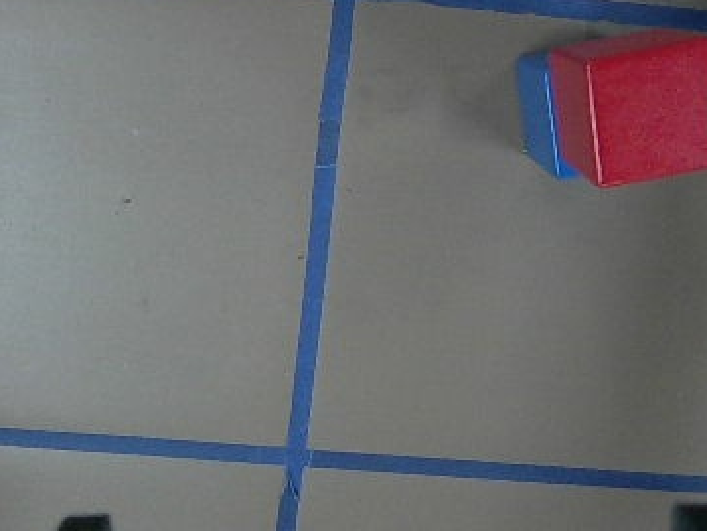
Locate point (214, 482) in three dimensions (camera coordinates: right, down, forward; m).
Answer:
(-0.073, 0.113, 0.486)

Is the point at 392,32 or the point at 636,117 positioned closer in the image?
the point at 636,117

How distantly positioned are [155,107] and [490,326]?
0.198 metres

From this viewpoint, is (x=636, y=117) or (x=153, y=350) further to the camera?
(x=153, y=350)

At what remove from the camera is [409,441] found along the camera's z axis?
486 mm

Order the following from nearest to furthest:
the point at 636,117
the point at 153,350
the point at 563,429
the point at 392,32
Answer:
the point at 636,117 → the point at 392,32 → the point at 153,350 → the point at 563,429

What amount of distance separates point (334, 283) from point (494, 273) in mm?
80

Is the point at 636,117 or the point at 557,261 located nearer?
the point at 636,117

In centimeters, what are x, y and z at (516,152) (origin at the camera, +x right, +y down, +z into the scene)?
(7.8, -5.4, 44.2)

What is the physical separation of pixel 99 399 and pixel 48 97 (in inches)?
6.07

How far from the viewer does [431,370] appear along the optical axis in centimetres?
47.4

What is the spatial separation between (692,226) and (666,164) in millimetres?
122

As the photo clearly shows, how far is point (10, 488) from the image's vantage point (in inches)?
18.83

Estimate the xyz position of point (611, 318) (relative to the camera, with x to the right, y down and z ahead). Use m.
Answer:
(0.130, 0.027, 0.473)

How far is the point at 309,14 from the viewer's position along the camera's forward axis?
0.414m

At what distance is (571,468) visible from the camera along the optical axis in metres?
0.498

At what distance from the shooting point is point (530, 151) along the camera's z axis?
435mm

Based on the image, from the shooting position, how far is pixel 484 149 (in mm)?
440

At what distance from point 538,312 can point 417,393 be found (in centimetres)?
7.4

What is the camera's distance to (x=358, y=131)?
433mm

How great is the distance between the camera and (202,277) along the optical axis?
450 mm

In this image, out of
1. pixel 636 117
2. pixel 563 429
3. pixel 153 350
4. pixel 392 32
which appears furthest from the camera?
pixel 563 429

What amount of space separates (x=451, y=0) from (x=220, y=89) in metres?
0.114
